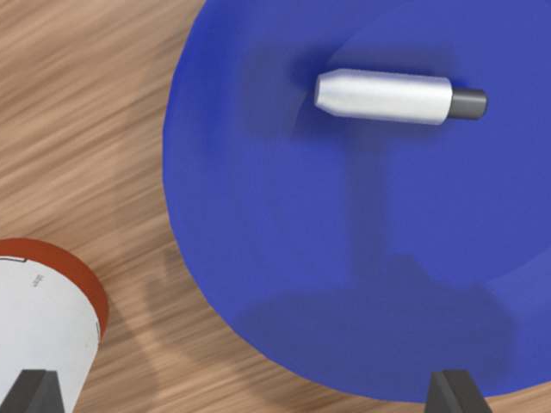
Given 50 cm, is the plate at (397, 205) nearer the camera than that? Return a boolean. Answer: True
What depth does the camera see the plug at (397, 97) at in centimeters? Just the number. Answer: 16.4
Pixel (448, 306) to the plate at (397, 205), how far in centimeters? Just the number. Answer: 5.3
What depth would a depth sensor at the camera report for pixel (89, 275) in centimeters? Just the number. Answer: 20.8
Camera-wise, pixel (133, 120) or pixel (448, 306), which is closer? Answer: pixel (133, 120)
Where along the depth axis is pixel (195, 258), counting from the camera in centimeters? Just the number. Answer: 18.6
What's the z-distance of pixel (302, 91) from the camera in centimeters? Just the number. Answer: 17.7
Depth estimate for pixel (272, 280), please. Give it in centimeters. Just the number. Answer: 20.1
